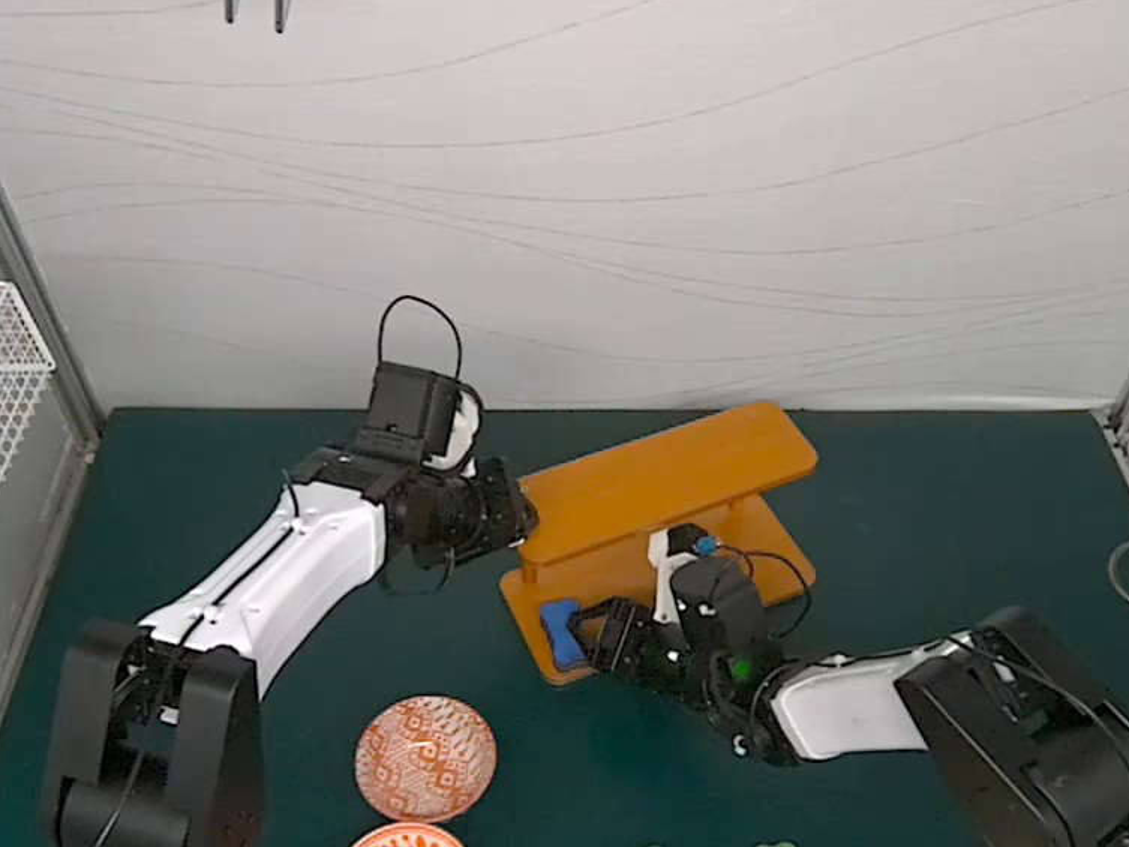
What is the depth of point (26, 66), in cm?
94.4
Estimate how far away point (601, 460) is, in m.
1.005
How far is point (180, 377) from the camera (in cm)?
123.0
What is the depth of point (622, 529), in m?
0.965
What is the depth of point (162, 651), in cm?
55.1
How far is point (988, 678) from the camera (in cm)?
63.6
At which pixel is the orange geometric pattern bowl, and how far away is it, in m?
(422, 757), 0.959 m
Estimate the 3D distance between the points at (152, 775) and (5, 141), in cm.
72.2
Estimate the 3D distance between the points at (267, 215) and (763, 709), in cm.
66.6
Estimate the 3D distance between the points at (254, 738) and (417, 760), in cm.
43.2
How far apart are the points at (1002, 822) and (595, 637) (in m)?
0.423
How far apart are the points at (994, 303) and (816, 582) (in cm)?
37.0
